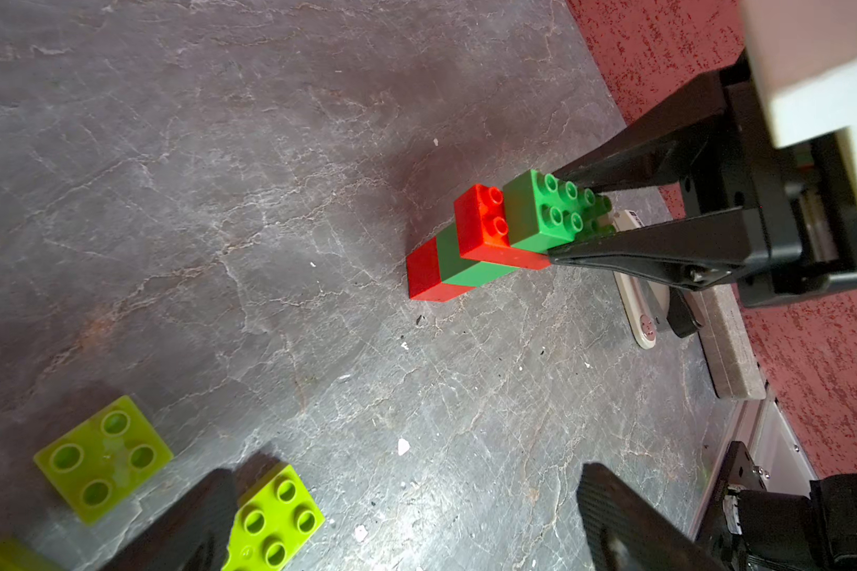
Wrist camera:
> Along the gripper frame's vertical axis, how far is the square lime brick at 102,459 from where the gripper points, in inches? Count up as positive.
-1.2
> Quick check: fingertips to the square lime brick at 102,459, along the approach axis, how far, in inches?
1.2
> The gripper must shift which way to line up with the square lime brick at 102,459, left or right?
left
